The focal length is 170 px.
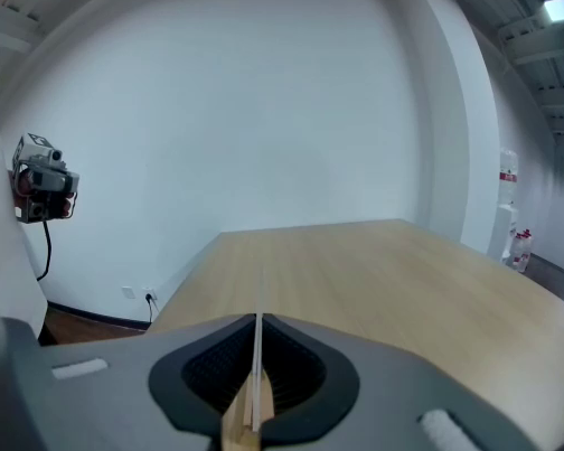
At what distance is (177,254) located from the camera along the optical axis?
33.15 inches

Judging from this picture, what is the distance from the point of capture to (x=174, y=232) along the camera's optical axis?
80.4 centimetres

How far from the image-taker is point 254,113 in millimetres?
684

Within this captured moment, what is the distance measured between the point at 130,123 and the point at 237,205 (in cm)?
76.1

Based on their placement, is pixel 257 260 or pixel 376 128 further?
pixel 376 128

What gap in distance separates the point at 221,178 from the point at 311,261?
561 mm

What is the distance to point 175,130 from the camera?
664 mm

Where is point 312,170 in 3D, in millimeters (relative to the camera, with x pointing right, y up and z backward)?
(146, 256, -777)

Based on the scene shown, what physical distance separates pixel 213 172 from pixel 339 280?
694mm

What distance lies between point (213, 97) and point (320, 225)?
2.618 feet

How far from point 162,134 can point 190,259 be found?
0.683m

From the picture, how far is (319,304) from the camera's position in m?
0.310

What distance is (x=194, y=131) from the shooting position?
2.222 feet

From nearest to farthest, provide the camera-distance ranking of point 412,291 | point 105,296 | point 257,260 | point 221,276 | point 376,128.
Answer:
point 412,291 < point 221,276 < point 257,260 < point 376,128 < point 105,296

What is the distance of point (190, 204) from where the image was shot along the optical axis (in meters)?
0.772

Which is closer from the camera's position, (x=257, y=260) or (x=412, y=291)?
(x=412, y=291)

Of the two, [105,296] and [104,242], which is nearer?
[104,242]

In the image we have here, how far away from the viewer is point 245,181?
0.766 m

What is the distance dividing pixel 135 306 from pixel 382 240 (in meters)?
1.641

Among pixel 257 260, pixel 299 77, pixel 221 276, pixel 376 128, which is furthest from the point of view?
pixel 376 128

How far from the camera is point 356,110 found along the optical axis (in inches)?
28.20

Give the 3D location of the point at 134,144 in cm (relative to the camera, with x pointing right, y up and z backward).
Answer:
(-76.1, 44.4, -65.2)

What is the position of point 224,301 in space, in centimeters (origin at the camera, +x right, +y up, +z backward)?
(-12.5, -16.9, -33.7)
